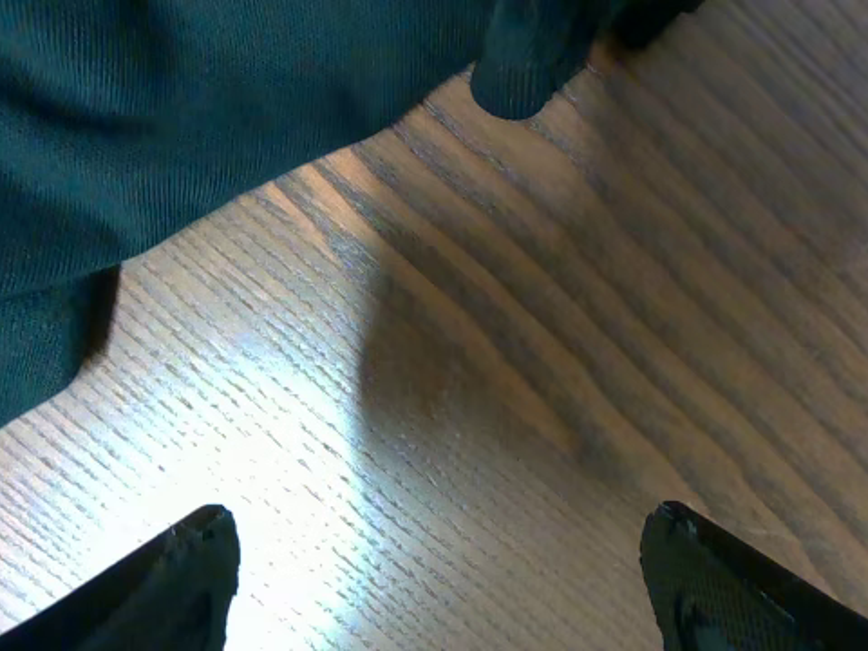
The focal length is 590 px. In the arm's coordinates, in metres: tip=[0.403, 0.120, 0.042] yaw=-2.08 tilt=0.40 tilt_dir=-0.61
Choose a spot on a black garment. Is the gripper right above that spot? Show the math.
Black garment: at (73, 120)
Spot straight below the gripper: (430, 448)
Error right in the picture ≈ -0.074 m
Error up in the picture ≈ 0.075 m
Picture right, in the arm's axes = (cos(yaw), sin(yaw)) = (cos(-2.08), sin(-2.08)) = (-0.487, -0.873)
Picture up, in the arm's axes = (-sin(yaw), cos(yaw)) = (0.873, -0.487)
Move = error right × picture right + error up × picture up = -0.074 × (-0.487, -0.873) + 0.075 × (0.873, -0.487) = (0.102, 0.028) m
Goal = tip + move = (0.403, 0.120) + (0.102, 0.028) = (0.505, 0.148) m
Distance to move = √(0.102² + 0.028²) = 0.106 m
Lined up (within 0.02 m)? 0.106 ≥ 0.02, so no
